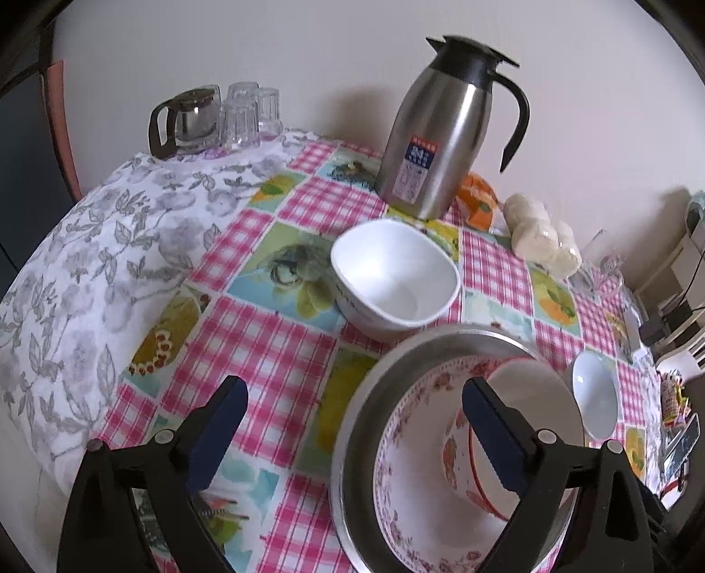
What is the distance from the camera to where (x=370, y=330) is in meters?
0.238

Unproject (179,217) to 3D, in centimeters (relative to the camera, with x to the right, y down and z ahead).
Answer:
(-22.3, -9.2, 30.2)

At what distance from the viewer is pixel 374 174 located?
0.447 meters

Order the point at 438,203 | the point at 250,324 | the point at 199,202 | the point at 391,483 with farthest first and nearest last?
the point at 438,203, the point at 199,202, the point at 250,324, the point at 391,483

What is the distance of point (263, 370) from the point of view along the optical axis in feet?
0.717

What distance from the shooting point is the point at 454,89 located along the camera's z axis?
25.8cm

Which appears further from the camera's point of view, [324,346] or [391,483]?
[324,346]

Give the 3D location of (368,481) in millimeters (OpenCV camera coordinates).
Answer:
(10, 113, 133)

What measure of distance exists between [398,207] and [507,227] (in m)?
0.188

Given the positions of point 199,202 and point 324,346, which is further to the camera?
point 199,202

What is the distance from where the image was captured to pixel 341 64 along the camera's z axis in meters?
0.410

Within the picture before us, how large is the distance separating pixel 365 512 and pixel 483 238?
1.330ft

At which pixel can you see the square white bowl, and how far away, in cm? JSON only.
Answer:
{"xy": [395, 277], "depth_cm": 30.0}

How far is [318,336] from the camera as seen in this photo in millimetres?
247

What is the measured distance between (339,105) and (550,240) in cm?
46.1

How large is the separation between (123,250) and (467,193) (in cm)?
50.6

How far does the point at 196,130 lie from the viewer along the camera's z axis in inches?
14.97

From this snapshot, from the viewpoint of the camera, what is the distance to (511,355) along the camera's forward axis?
0.207m
